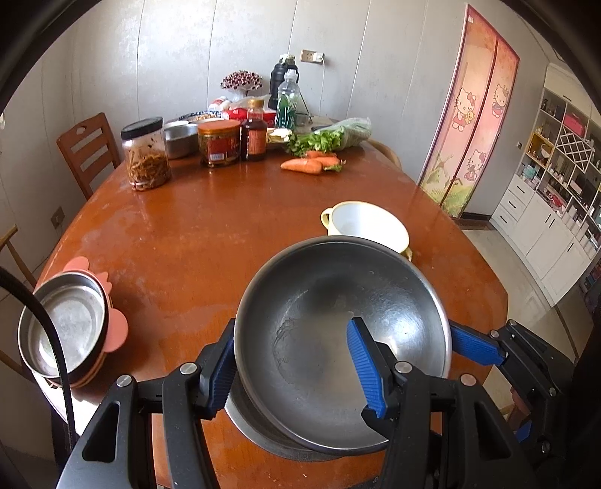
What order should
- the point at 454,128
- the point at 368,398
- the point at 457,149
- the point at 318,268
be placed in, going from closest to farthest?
the point at 368,398 → the point at 318,268 → the point at 454,128 → the point at 457,149

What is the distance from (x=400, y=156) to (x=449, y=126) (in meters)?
0.537

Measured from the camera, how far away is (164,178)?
0.401 metres

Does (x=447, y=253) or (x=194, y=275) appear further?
(x=447, y=253)

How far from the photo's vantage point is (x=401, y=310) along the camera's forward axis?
13.9 cm

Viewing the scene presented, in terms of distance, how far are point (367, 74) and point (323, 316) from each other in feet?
4.683

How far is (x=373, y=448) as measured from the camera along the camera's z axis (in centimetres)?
7.7

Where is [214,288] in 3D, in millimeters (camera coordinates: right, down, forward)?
(-96, 29, 252)

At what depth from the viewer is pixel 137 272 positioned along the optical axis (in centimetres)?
24.9

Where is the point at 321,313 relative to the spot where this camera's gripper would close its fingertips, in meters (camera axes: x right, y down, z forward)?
(0.015, -0.003, 0.014)

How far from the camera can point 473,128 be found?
1.265m

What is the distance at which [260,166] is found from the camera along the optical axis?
48.7 cm

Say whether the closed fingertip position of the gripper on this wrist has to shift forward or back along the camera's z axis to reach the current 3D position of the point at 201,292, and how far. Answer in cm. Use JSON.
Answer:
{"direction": "forward", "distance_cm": 11.5}

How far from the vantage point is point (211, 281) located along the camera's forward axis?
257mm

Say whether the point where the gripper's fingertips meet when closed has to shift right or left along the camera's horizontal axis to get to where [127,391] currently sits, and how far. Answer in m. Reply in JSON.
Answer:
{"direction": "left", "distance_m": 0.060}

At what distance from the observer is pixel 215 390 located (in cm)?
7.0

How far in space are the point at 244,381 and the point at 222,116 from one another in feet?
2.619

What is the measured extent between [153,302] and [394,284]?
24.6 cm

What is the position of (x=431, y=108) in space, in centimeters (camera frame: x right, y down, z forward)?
(94.4, -108.9, 114.8)

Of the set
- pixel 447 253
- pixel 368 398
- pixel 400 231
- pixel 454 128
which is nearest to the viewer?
pixel 368 398

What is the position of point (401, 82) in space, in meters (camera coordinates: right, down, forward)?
(0.646, -1.121, 0.999)

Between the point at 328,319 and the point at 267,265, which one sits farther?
the point at 328,319

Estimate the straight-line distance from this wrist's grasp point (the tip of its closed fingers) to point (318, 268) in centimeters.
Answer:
3.5

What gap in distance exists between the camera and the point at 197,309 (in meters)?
0.229

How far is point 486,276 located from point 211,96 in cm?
132.5

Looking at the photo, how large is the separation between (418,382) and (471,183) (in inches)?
99.72

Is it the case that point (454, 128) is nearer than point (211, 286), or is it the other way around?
point (211, 286)
